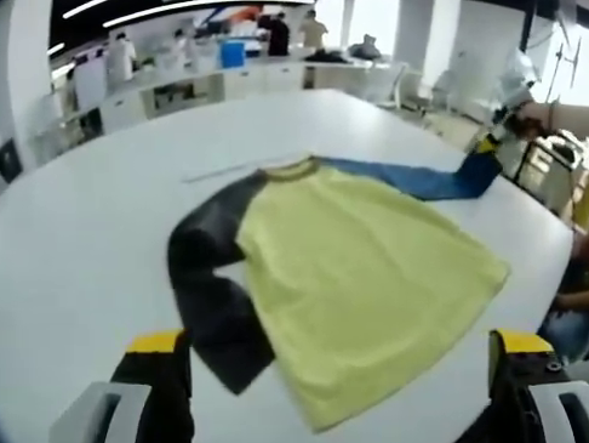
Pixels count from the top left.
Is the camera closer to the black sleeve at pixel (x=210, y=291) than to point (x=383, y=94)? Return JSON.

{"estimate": true}

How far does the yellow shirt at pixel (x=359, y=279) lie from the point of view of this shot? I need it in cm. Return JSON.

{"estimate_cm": 30.2}

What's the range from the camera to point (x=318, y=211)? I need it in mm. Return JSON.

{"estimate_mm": 401}

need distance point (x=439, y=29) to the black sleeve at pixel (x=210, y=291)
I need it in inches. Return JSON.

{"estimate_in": 185.6}

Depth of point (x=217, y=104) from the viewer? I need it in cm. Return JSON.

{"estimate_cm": 92.6}

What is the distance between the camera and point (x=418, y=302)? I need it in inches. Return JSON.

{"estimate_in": 10.6}

